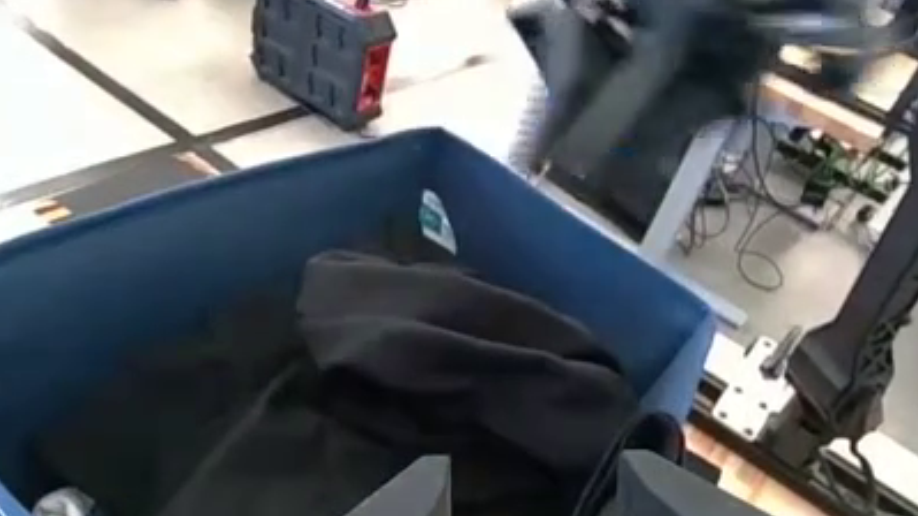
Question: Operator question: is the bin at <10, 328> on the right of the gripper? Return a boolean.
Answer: false

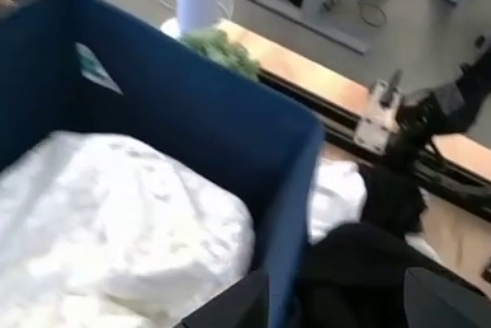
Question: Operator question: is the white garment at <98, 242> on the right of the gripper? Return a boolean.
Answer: false

